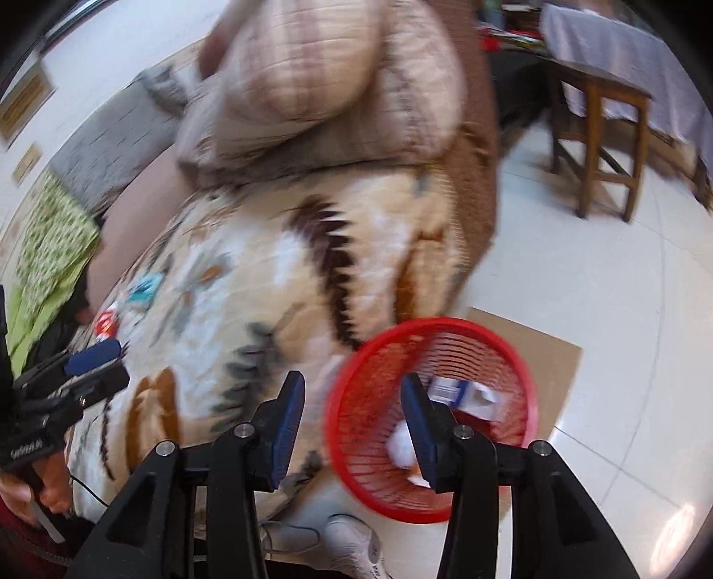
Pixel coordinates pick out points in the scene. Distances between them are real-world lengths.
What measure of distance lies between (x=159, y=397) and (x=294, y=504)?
16.77 inches

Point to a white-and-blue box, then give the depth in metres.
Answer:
(459,392), 0.282 metres

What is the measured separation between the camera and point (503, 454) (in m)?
0.068

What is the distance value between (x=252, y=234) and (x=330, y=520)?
20.44 inches

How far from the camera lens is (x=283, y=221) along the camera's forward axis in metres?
0.307

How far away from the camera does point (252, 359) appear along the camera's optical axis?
0.244 metres

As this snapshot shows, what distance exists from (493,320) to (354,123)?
388 mm

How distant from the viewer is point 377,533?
398mm

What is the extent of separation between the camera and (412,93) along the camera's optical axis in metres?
0.229

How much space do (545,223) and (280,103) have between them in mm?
825

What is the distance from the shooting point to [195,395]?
0.749 feet

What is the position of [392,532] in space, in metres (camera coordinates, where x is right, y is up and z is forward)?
(0.079, -0.431, 0.391)

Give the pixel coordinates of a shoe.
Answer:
(352, 548)

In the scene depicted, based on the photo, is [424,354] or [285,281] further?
[424,354]

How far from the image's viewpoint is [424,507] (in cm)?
19.9

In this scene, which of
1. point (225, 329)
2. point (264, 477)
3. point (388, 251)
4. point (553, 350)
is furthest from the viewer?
point (553, 350)

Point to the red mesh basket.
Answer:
(446,330)

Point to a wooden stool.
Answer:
(597, 129)

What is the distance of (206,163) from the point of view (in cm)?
48.7

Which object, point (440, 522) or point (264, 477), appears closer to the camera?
point (264, 477)

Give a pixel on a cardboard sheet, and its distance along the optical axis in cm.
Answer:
[544, 352], 37.1 cm

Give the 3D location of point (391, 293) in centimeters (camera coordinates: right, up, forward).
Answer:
(4.8, 1.7, 32.4)

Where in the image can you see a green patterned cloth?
(49, 250)
